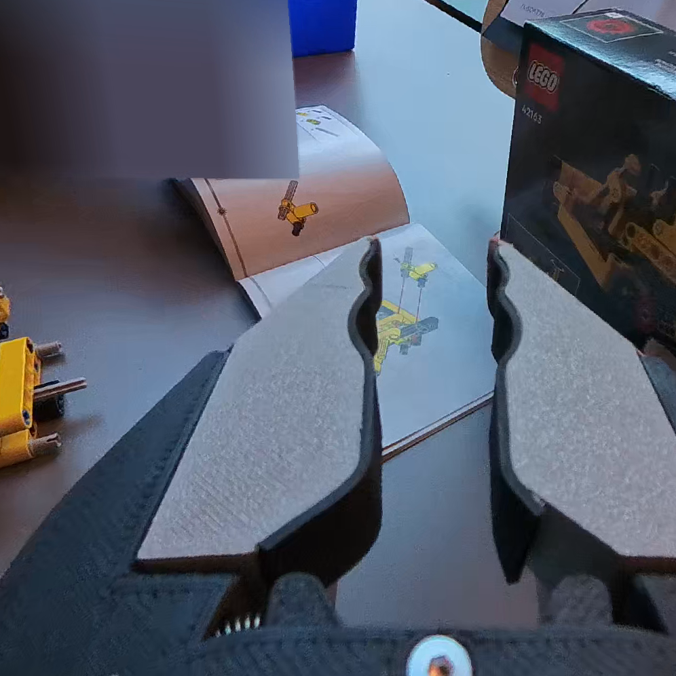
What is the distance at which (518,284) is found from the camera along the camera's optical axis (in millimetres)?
109

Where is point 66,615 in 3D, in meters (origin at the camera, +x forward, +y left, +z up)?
(0.066, 0.027, -0.028)

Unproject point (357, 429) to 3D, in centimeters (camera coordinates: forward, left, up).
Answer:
(8.1, -0.3, -1.3)

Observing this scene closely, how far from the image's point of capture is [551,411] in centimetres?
8.0

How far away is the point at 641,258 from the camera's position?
172 millimetres

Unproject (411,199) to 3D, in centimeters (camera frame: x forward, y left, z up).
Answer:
(32.2, -4.6, 8.5)

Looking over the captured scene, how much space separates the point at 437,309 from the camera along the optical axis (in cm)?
25.3

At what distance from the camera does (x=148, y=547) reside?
7.1 cm

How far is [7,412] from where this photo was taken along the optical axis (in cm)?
19.4

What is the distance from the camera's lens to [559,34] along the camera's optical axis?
6.85 inches

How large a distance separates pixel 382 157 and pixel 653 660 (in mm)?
284

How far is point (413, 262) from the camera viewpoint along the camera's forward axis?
275 mm

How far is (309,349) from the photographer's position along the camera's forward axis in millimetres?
98
